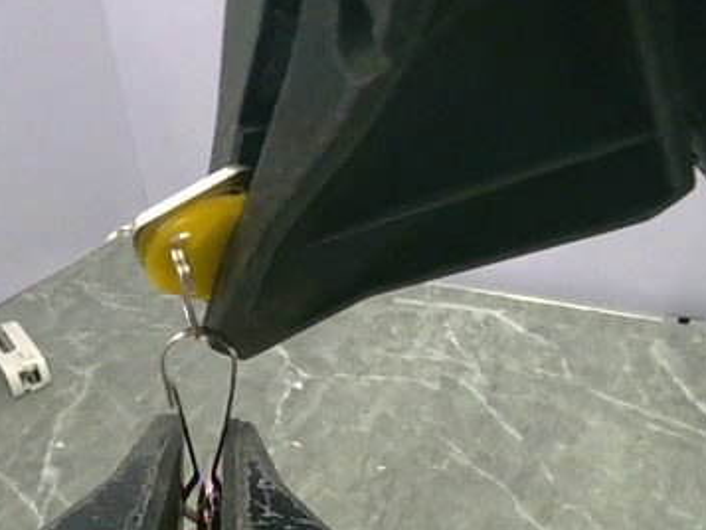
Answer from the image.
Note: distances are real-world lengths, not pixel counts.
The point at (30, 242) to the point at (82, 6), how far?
around 26.9 cm
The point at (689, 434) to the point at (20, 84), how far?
around 70.5 cm
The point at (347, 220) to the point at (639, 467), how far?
around 46.6 cm
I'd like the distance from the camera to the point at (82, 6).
around 86.0 cm
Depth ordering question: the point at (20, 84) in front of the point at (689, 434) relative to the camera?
no
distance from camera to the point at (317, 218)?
around 10.2 cm
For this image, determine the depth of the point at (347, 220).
around 10.4 cm
